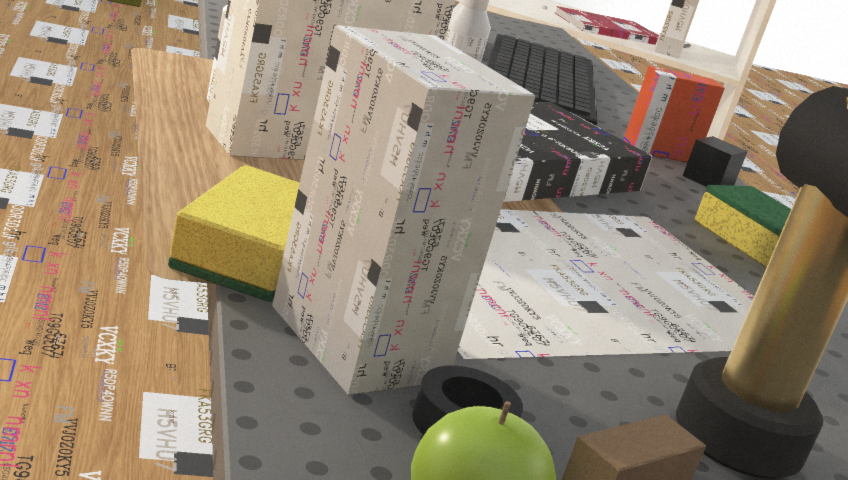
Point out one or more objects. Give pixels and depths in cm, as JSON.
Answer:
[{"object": "keyboard", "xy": [547, 74], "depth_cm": 123.9}]

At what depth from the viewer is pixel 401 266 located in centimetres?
51.9

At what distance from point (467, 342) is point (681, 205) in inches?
16.32

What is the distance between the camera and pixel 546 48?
1.374 m

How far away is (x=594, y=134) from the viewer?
0.981m

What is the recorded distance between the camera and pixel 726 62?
2070 mm

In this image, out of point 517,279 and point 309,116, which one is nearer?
point 517,279

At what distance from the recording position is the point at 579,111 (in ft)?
3.698

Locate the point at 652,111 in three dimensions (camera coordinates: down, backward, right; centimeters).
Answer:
(-13.0, -107.5, 23.0)

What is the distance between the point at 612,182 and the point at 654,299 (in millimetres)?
211

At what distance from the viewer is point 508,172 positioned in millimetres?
528

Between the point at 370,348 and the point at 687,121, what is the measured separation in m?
0.652

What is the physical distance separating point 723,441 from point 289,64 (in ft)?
1.357

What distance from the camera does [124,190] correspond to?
231.8cm

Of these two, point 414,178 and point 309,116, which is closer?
point 414,178

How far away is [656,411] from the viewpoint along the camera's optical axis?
0.608 meters

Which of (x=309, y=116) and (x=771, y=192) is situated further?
(x=771, y=192)

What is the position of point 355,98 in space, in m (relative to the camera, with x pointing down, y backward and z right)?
(-0.070, -0.527, -0.034)
